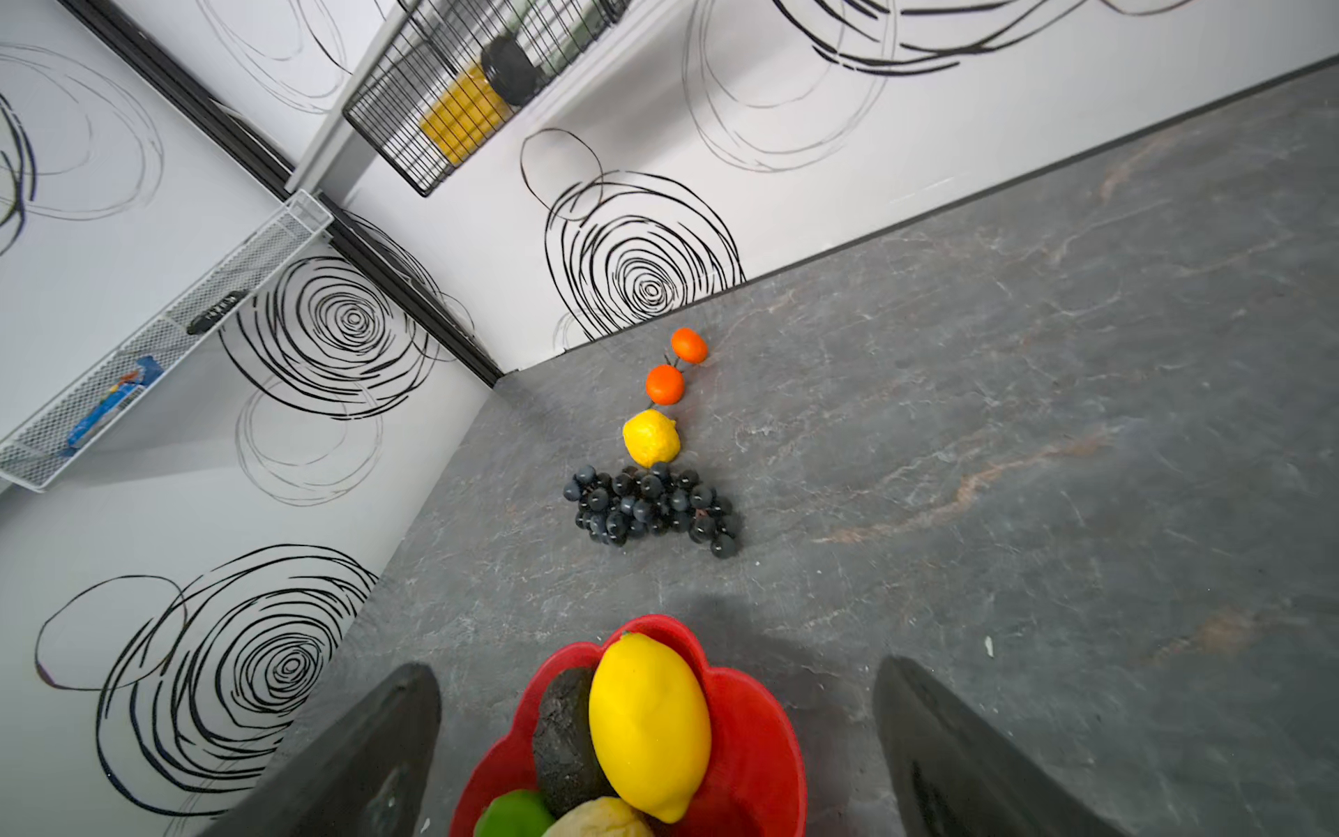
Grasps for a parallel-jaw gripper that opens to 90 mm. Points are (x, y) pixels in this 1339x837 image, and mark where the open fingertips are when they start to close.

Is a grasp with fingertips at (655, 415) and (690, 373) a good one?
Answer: Yes

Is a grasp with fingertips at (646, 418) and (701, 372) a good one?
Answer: Yes

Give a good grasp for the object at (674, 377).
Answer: [[652, 413], [694, 375]]

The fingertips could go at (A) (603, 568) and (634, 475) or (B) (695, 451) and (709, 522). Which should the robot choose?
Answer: A

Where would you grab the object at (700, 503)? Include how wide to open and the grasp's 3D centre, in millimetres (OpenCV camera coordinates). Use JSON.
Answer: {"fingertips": [[644, 550], [669, 457]], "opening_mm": 87, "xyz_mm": [1, 68, 407]}

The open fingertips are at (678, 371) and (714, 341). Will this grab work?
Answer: Yes

